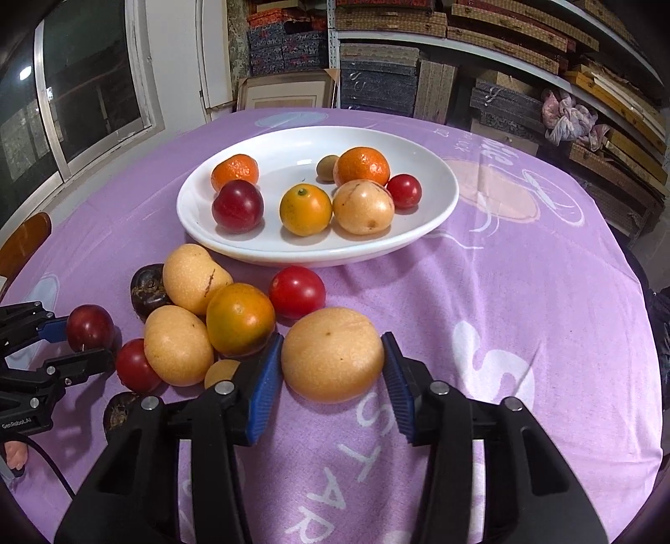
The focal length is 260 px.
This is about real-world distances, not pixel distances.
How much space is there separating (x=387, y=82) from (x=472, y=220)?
1.18m

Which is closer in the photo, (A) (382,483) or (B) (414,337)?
(A) (382,483)

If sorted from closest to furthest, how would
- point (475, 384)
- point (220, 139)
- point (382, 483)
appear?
point (382, 483) → point (475, 384) → point (220, 139)

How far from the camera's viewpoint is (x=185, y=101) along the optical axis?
3.341 feet

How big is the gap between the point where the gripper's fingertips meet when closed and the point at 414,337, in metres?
0.05

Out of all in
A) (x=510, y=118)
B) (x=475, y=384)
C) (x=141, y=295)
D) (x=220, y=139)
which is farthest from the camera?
(x=510, y=118)

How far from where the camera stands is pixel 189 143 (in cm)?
44.2

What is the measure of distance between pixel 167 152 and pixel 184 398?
20.61 inches

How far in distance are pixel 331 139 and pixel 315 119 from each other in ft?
0.75

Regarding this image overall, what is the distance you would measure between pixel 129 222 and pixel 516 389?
1.338 feet

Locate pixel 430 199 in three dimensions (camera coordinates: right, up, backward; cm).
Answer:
(8.6, 6.6, -20.6)

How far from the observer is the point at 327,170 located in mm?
236

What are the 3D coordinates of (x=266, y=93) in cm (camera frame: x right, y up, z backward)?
(-36.6, 103.2, -115.9)

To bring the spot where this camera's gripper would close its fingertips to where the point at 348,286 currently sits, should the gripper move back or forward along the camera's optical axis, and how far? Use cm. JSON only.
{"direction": "forward", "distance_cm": 4.0}

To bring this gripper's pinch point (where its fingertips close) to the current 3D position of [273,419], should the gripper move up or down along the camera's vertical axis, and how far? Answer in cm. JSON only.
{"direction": "down", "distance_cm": 3.6}

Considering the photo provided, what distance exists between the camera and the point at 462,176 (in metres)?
0.29

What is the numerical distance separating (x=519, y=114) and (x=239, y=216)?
4.192 ft

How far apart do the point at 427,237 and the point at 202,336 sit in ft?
0.57

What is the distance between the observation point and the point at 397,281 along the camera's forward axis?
170 millimetres

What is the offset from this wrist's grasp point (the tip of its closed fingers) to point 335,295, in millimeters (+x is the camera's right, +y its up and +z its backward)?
(2, 24, -35)

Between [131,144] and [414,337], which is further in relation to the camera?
[131,144]

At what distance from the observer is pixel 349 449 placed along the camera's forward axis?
0.339 feet

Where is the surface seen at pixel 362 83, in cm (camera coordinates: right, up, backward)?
(15.8, 97.3, -103.2)

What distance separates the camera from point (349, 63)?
97.5cm

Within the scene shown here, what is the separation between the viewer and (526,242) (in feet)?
0.66

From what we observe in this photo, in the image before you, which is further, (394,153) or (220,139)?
(220,139)

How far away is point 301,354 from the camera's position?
0.10 metres
